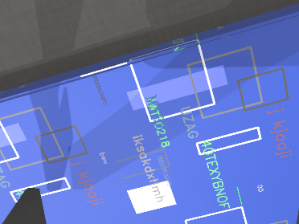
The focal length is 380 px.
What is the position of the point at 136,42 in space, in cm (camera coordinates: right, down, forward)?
(-0.5, -2.6, 14.1)

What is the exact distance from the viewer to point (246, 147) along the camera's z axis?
0.467 ft

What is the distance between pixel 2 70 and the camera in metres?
0.147

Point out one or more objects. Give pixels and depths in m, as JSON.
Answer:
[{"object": "book", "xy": [203, 155], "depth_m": 0.144}]

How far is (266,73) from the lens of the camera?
0.130m

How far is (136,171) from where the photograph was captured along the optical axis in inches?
5.84

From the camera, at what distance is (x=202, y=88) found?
0.437 feet

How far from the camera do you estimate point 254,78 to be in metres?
0.131

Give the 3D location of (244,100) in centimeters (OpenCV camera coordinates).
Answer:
(3.4, -0.4, 13.5)

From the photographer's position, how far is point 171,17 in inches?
5.37

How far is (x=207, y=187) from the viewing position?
0.150 m
